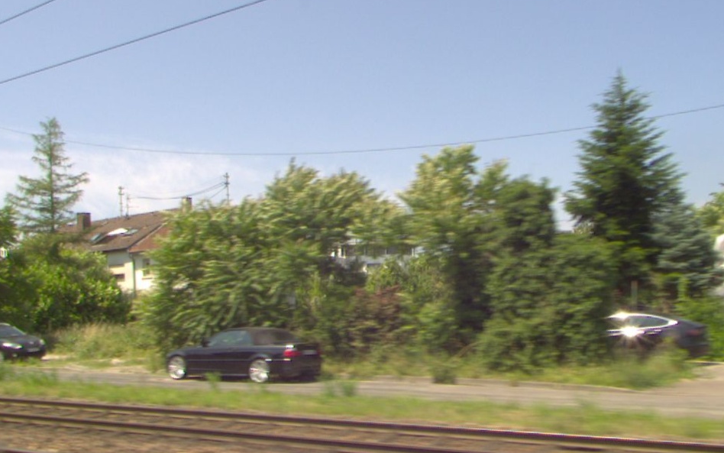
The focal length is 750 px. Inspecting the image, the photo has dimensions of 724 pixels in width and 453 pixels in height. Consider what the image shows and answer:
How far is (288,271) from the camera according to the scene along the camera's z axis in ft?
68.7

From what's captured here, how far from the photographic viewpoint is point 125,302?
47795 mm

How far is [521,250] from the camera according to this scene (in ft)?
60.4

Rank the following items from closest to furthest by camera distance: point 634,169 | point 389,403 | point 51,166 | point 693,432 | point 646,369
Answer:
point 693,432
point 389,403
point 646,369
point 634,169
point 51,166

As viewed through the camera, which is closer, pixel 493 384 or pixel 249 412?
pixel 249 412

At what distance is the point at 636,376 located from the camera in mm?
15880

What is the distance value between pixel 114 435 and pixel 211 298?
39.4 ft

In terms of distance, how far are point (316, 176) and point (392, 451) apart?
15.4 meters

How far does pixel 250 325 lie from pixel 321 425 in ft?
37.3

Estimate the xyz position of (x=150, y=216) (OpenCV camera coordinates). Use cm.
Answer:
(-1819, -74, 6567)

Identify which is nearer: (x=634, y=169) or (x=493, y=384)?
(x=493, y=384)

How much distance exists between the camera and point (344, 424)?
10.3m

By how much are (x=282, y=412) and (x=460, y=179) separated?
10.6m

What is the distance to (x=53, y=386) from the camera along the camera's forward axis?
15.8 metres

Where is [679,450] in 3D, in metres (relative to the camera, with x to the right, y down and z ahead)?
(3.50, 2.35, 7.96)

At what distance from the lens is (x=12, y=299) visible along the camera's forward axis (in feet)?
122

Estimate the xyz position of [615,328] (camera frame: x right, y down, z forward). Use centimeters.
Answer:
(602, 233, 1754)

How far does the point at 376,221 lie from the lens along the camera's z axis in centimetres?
2061

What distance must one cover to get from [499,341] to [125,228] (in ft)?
173

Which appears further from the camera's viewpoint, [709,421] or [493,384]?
[493,384]

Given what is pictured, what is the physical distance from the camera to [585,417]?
10.0 metres

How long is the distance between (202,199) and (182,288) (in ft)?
8.82

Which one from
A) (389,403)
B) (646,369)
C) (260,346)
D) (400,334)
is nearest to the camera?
(389,403)
